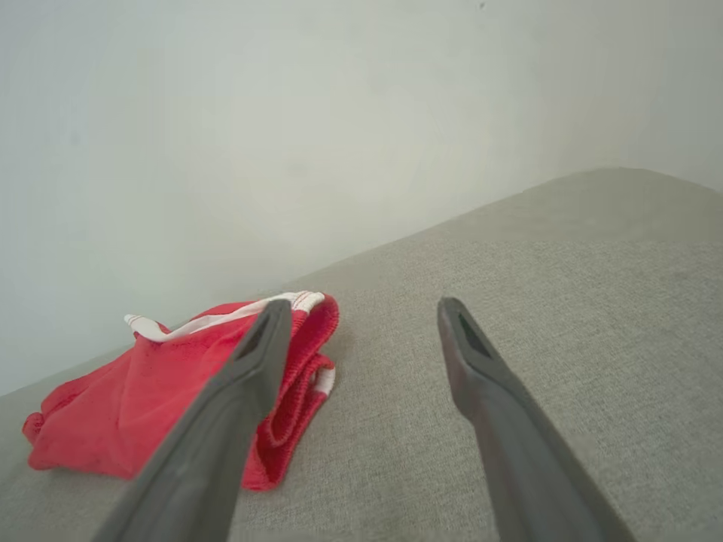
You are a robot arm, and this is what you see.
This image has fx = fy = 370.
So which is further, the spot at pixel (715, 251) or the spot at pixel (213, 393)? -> The spot at pixel (715, 251).
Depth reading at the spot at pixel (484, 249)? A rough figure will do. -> 321 millimeters.
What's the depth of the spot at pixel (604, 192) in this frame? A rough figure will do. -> 351 millimeters.
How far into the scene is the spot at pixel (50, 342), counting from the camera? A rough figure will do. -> 621 millimeters.
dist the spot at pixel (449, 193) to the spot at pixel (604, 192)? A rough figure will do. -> 228 millimeters.
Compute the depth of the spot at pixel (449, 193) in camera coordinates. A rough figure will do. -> 550 millimeters.
